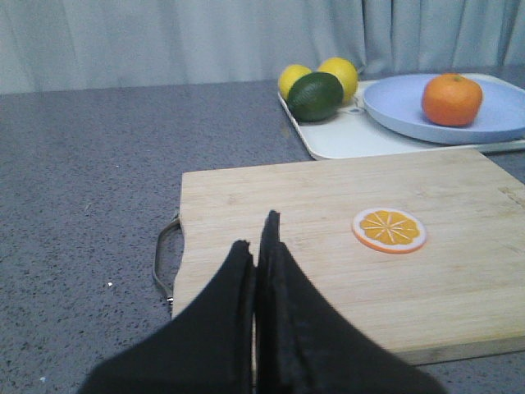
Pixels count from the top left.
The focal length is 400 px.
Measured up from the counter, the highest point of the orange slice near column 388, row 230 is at 1.6 centimeters.
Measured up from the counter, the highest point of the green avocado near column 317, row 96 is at 6.2 centimeters.
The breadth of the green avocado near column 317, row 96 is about 8.0 centimeters.
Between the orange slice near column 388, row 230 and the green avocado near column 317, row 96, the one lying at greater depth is the green avocado.
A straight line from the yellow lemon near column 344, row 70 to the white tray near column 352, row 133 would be 12.1 centimeters long.
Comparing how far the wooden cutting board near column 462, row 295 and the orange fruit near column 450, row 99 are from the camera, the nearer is the wooden cutting board.
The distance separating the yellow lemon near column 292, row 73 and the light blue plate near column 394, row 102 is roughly 16.7 centimeters.
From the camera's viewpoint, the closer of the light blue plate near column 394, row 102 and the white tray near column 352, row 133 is the white tray.
